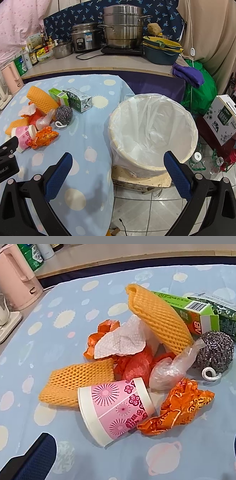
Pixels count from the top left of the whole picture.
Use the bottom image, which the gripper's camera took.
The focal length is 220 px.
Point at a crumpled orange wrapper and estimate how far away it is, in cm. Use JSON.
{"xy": [175, 408], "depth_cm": 24.2}
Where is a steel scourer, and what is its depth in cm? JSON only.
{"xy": [214, 352], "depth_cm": 27.5}
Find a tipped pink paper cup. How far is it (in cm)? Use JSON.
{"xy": [116, 410], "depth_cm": 25.6}
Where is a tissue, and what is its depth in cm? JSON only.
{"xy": [120, 342], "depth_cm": 30.3}
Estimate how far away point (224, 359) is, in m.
0.278
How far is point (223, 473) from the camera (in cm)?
22.2
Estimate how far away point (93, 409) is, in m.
0.256
